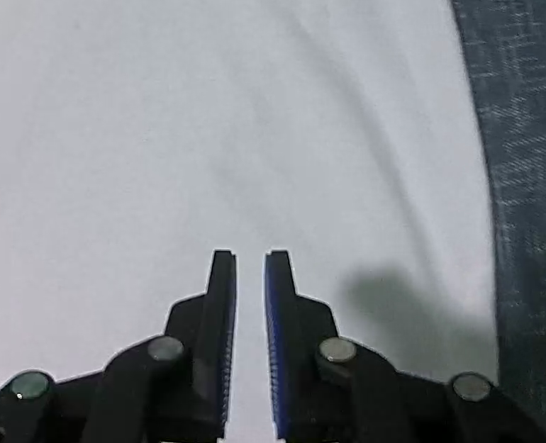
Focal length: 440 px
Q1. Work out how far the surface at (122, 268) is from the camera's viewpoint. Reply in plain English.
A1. Roughly 0.227 metres.

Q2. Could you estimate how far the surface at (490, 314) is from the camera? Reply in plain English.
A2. It's roughly 0.152 metres from the lens.

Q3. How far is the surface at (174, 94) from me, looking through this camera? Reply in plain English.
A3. The camera is 0.231 metres from the surface at (174, 94).

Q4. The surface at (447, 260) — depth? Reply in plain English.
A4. Roughly 0.163 metres from the viewpoint.

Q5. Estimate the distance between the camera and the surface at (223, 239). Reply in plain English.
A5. Depth: 0.204 metres.

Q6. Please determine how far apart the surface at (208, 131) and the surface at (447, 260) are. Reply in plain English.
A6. Best guess: 0.131 metres.

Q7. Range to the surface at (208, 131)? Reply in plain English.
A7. About 0.218 metres from the camera.

